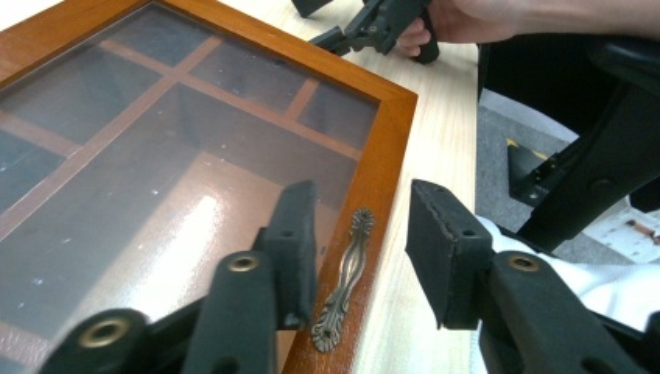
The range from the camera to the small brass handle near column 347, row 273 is 0.134 m.
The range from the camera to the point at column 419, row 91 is 0.337 m.
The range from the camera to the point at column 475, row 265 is 0.075 m.
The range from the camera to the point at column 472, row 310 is 0.079 m.
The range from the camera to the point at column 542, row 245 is 0.488 m.
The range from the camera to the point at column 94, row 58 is 0.178 m.
